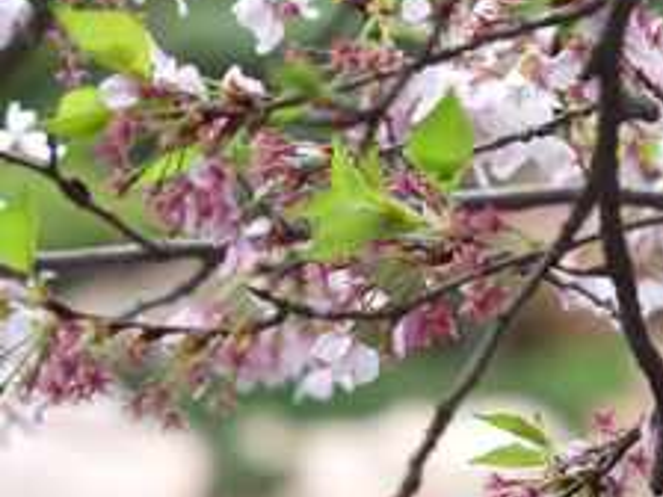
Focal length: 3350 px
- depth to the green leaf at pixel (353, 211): 1.45 meters
